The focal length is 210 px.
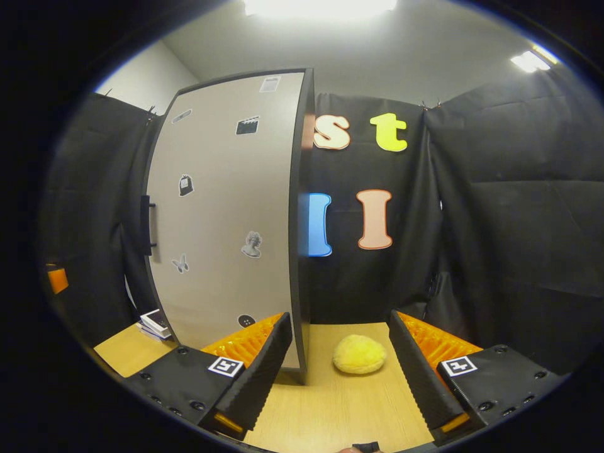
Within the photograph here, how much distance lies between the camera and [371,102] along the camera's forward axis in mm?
855

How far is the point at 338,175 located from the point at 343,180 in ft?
0.12

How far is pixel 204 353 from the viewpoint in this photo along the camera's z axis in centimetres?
7.5

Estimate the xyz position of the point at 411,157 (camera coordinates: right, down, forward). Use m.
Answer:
(0.538, -0.409, 0.864)

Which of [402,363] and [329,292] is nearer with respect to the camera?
[402,363]

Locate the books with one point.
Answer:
(154, 324)

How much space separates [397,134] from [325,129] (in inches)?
14.80

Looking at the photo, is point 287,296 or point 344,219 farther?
point 344,219

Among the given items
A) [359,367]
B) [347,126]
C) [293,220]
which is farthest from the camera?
[347,126]

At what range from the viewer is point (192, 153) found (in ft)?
1.22

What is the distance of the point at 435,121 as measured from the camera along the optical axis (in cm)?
66.5

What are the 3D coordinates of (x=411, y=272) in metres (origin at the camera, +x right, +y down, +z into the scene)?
(0.492, 0.239, 0.797)

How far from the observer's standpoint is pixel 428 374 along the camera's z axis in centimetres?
5.3

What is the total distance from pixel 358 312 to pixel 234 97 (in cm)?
115.9

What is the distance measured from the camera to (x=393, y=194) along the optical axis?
897 mm

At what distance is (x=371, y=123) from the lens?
2.840 feet

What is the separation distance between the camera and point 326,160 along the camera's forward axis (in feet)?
2.94

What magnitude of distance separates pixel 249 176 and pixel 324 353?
25.35 inches
